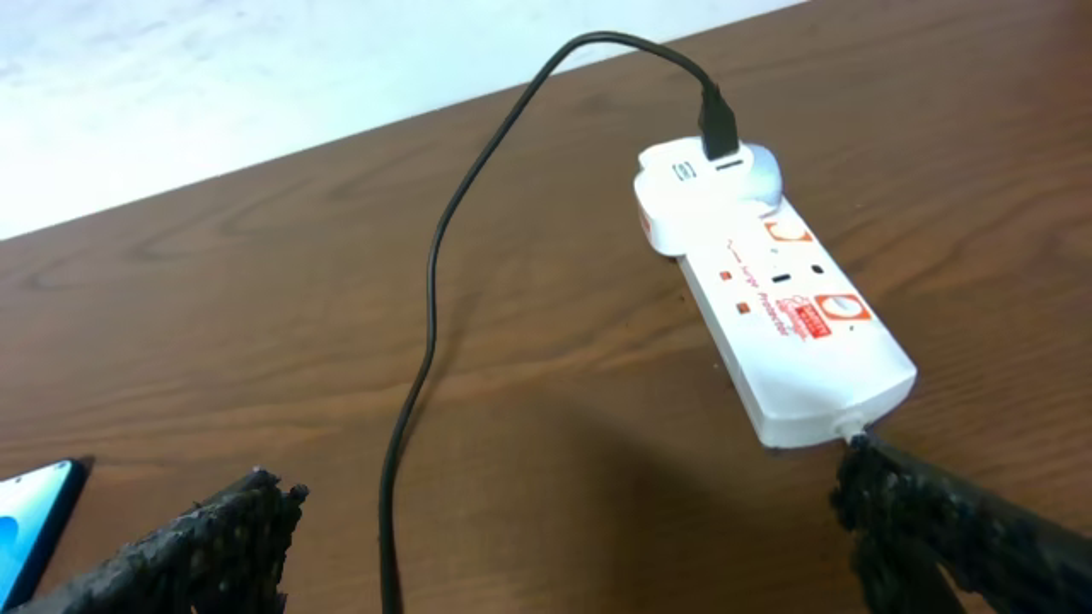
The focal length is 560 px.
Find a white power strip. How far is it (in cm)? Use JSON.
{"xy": [821, 367], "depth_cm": 21.7}
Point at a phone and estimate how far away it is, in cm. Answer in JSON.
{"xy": [40, 493], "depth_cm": 30.0}
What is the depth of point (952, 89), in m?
0.361
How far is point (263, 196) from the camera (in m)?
0.498
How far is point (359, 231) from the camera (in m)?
0.420
